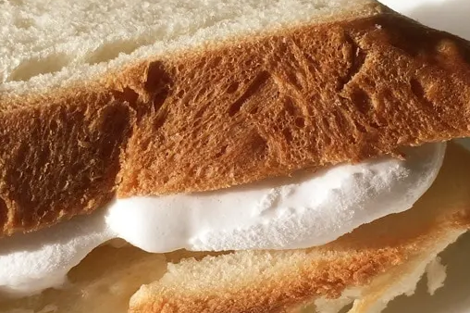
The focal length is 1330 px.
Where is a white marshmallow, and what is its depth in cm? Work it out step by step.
Pixel: (278, 206)
Endpoints: (112, 233), (434, 178)
Apparent size = sqrt((434 - 112)**2 + (233 - 178)**2) = 327 px
Physical size ~ 4.9 cm
Depth = focal length * physical size / apparent size = 1330 * 4.9 / 327 = 19.9 cm
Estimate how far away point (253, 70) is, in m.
0.203
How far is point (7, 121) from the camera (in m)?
0.199
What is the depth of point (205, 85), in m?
0.203
